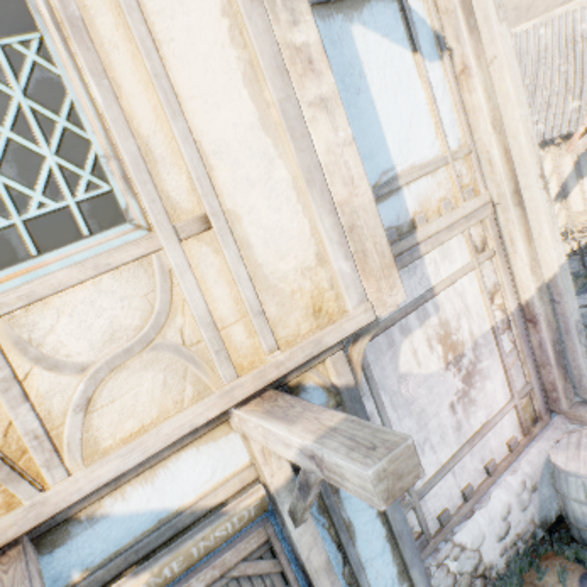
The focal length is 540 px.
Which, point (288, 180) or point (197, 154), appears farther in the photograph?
point (288, 180)

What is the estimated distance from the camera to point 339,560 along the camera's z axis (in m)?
3.81

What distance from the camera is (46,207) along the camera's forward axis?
267 centimetres

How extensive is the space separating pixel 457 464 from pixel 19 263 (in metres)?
4.95

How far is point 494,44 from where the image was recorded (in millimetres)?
6231

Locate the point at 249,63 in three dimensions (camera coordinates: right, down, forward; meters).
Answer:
(-0.25, -1.34, 3.21)

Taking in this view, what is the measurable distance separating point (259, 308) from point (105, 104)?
53.3 inches

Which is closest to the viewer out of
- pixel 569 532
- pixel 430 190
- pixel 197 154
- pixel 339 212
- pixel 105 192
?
pixel 105 192

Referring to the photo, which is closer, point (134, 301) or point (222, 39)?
point (134, 301)

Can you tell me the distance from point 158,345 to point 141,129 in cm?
115

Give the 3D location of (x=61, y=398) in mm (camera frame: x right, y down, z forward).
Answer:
(-1151, 525, 2711)

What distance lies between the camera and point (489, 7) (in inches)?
240

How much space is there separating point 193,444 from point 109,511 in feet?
1.90

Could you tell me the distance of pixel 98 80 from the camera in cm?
275

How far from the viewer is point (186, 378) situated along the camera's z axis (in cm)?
303

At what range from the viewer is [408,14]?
5.54 m

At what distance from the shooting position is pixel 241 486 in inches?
133

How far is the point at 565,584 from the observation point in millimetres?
5686

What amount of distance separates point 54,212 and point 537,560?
6.08 m

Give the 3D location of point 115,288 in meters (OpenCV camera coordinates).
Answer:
(-0.92, -0.02, 2.84)

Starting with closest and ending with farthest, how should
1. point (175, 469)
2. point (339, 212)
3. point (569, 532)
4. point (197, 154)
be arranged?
point (197, 154)
point (175, 469)
point (339, 212)
point (569, 532)

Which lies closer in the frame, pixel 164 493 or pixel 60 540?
pixel 60 540

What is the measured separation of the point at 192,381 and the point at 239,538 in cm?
113
